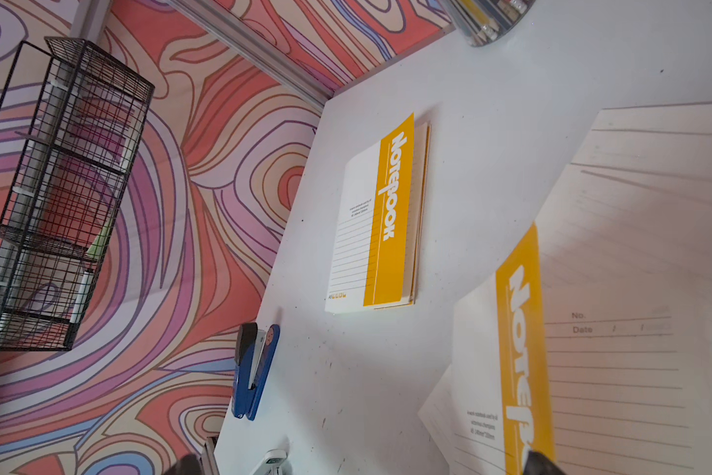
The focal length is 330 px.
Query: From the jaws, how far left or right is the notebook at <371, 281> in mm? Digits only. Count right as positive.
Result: +3
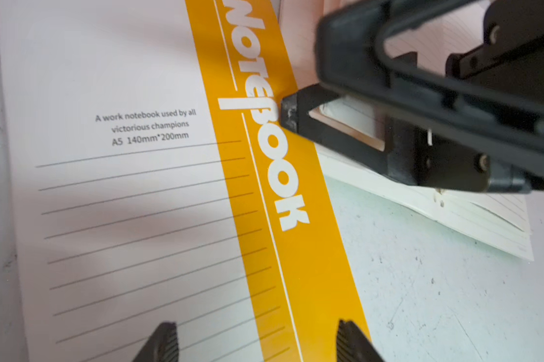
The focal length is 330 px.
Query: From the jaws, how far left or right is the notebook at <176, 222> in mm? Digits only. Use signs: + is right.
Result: -36
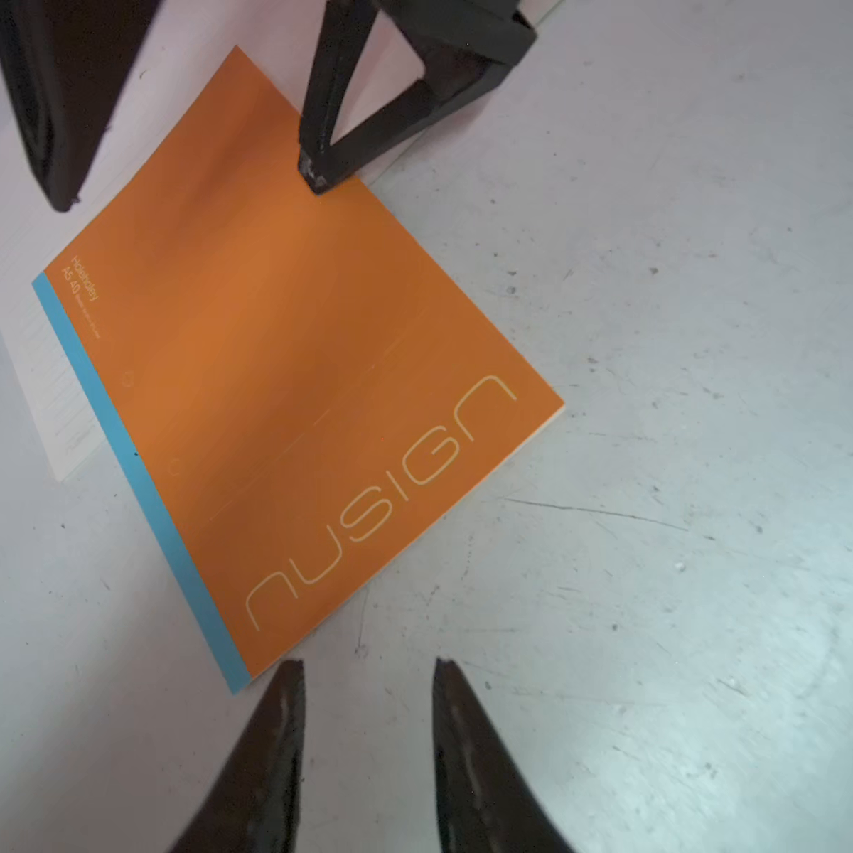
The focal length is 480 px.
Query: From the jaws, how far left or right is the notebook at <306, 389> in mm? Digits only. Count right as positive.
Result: -23
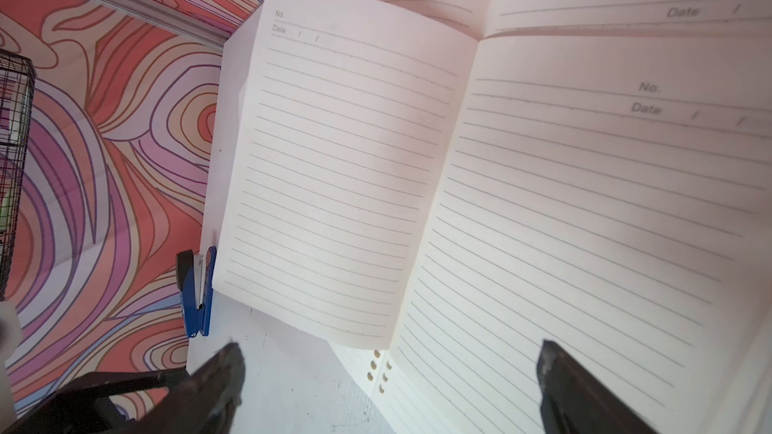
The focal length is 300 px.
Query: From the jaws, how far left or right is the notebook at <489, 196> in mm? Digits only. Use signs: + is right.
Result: +56
